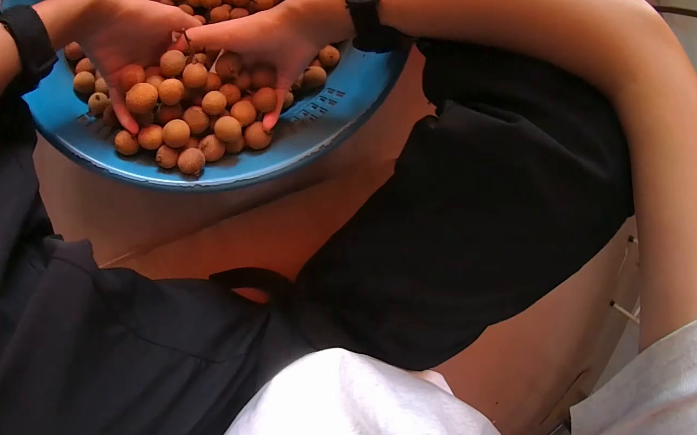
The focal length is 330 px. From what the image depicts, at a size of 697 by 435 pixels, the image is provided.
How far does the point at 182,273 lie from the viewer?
0.384 m

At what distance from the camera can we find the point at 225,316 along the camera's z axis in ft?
0.876

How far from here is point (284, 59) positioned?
255 millimetres

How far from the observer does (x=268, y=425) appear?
15.6cm

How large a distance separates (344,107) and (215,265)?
0.828ft

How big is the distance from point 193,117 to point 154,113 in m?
0.036

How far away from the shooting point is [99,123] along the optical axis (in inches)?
9.13

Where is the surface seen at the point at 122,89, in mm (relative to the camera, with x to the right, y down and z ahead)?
(-168, -104, 200)

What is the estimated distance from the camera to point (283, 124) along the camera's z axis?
0.314 meters

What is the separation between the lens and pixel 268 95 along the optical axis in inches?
10.23

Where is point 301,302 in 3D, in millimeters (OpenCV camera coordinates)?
(-52, 96, 367)

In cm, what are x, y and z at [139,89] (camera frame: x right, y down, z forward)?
(-15.0, -10.0, 20.0)

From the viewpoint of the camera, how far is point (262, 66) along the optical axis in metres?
0.264

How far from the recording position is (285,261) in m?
0.413

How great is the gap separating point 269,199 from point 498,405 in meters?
1.112
